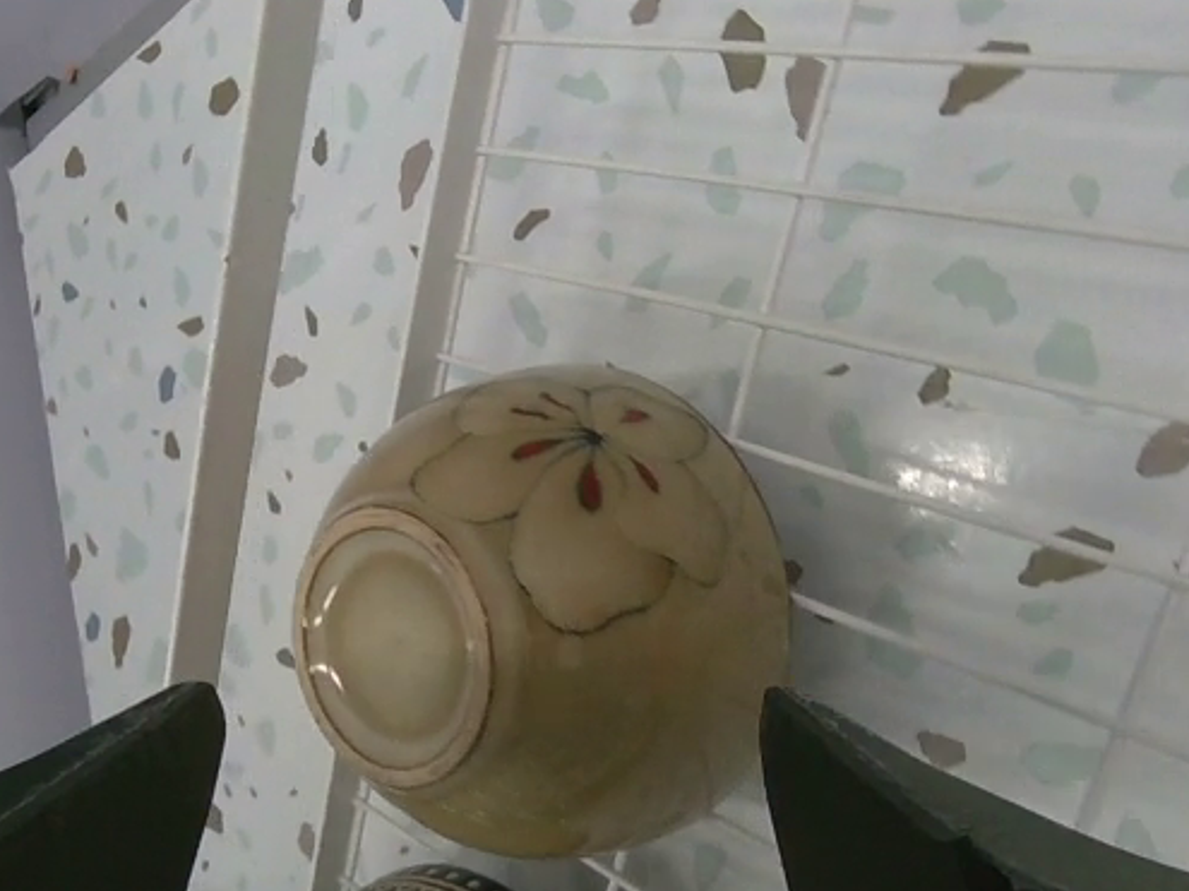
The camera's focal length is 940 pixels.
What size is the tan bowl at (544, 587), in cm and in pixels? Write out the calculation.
Physical span ≈ 9.8 cm
Edges: (296, 612), (786, 612)
Apparent span = 786 - 296 = 490 px
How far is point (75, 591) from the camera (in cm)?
45.7
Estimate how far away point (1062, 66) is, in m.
0.194
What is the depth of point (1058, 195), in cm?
19.7
